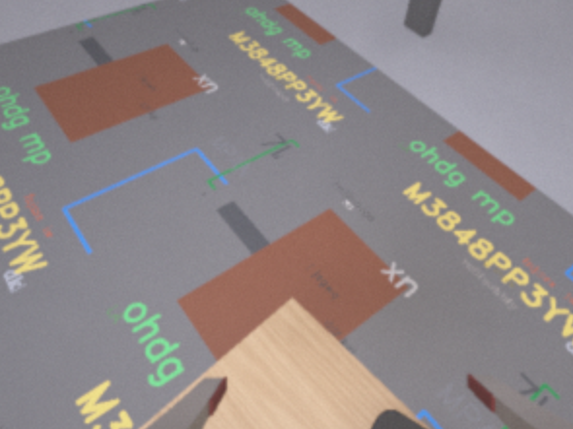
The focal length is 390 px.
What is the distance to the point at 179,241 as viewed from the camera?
0.289m

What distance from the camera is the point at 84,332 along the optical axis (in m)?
0.248

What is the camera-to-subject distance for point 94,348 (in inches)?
9.52

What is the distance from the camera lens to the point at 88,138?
35.2 cm

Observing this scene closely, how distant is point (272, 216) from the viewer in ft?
0.992

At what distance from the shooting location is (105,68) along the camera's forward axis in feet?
1.348

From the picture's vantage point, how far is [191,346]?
0.241m

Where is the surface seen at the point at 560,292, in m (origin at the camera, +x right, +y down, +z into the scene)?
(0.197, 0.057, 0.260)

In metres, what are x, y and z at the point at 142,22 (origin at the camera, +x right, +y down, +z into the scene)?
(-0.150, -0.201, 0.462)

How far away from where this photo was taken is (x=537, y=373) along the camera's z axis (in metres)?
0.226

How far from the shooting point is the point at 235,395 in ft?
0.729
